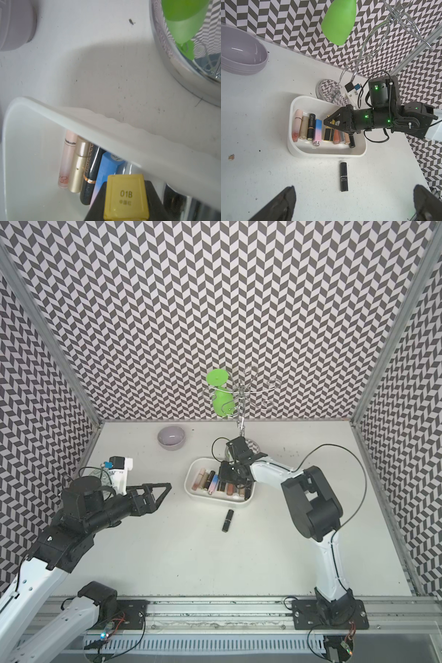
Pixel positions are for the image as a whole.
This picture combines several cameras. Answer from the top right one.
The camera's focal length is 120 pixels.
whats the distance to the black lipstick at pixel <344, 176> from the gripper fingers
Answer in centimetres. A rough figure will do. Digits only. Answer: 30
